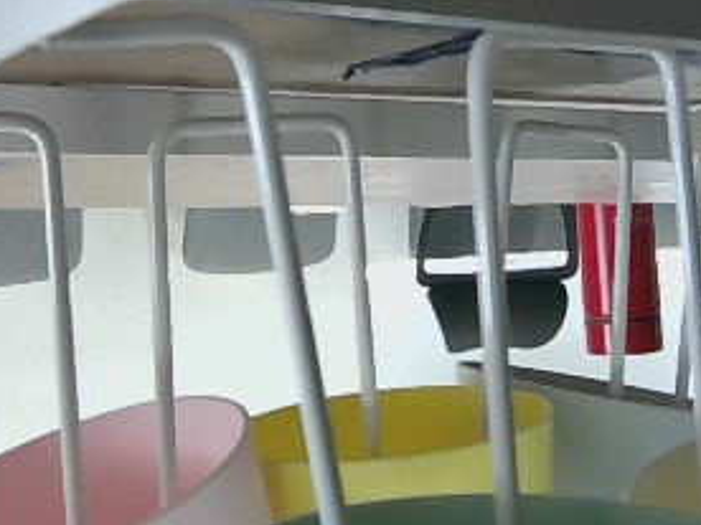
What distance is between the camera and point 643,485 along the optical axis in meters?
0.199

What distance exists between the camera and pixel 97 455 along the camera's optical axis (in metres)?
0.269

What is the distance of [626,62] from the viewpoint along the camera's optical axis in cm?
25.2

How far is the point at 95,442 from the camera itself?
269 mm

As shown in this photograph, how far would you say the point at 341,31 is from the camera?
201 millimetres

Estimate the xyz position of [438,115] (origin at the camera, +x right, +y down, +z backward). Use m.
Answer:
(0.022, -0.036, -0.288)

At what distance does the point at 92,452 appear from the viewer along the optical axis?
26.9cm

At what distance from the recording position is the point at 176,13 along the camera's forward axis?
6.02 inches

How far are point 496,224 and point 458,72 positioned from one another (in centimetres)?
9.9

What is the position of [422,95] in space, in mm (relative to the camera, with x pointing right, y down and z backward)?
(17, -40, -282)

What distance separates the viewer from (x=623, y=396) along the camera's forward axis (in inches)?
11.85

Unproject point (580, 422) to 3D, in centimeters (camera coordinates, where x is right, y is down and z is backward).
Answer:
(5.6, 3.9, -29.2)

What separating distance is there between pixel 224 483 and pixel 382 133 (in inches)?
3.93

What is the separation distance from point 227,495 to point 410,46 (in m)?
0.088

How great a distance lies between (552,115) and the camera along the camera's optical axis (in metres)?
0.309
